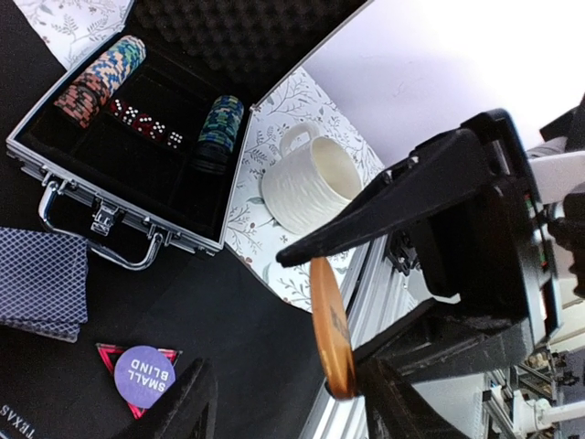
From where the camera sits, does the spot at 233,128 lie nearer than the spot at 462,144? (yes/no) no
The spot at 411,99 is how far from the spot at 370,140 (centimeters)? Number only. 14.3
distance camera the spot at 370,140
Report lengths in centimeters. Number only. 71.4
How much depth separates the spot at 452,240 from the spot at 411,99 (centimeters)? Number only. 49.4
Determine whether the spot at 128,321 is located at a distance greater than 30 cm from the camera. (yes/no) no
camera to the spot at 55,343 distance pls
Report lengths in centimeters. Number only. 16.3
